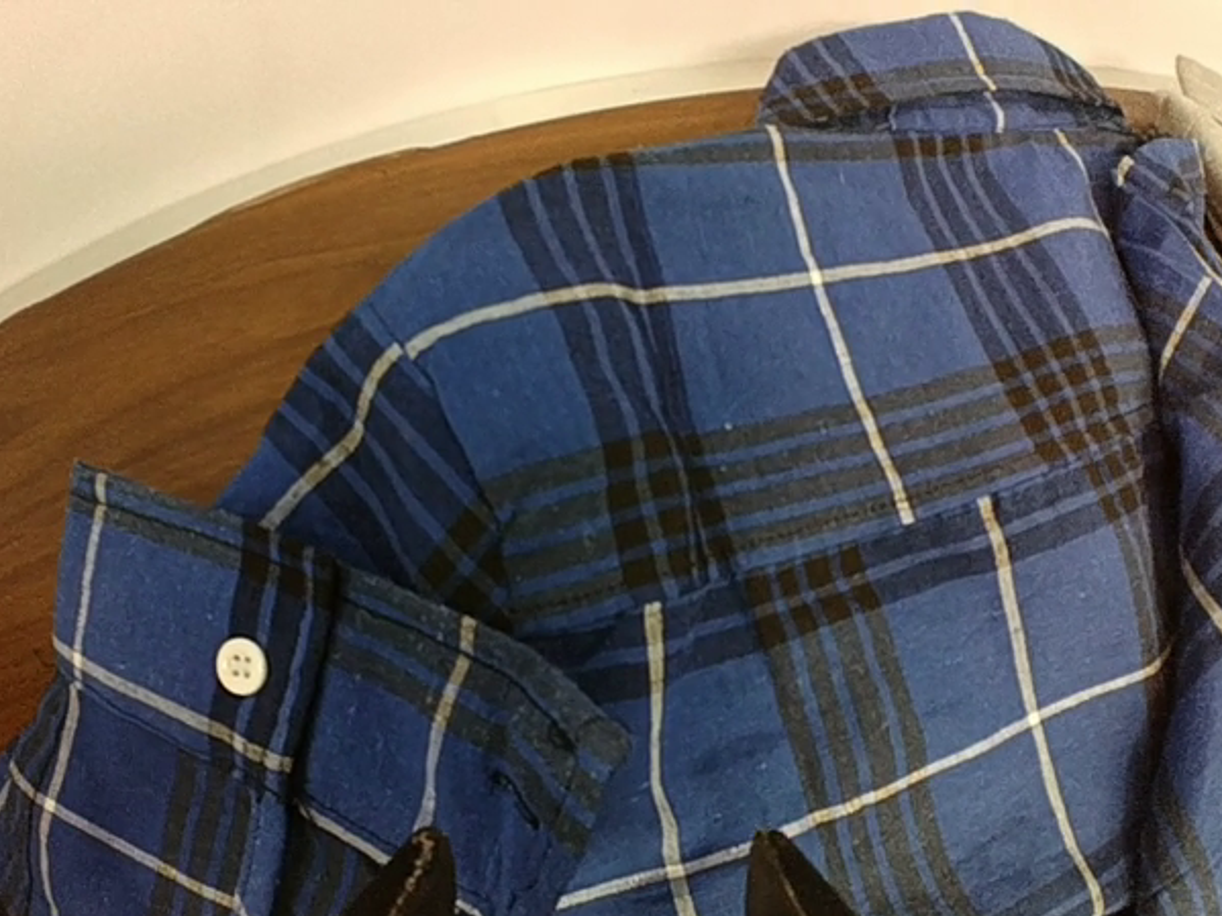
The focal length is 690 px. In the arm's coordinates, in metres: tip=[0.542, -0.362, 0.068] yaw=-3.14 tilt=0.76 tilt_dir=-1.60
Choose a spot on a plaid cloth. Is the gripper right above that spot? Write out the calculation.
Plaid cloth: pixel (794, 443)
Going straight down, the gripper lands at: (596, 847)
Gap right in the picture ≈ 0.050 m
Gap up in the picture ≈ 0.090 m
Picture right, in the arm's axes = (cos(yaw), sin(yaw)) = (cos(-3.14), sin(-3.14)) = (-1.000, -0.002)
Picture up, in the arm's axes = (-sin(yaw), cos(yaw)) = (0.002, -1.000)
Move = gap right * picture right + gap up * picture up = 0.050 * (-1.000, -0.002) + 0.090 * (0.002, -1.000) = (-0.050, -0.090) m
New position = tip + move = (0.542, -0.362) + (-0.050, -0.090) = (0.492, -0.452) m
Length of the move = sqrt((-0.050)^2 + (-0.090)^2) = 0.103 m
Lined up (within 0.02 m)? 0.103 >= 0.02, so no
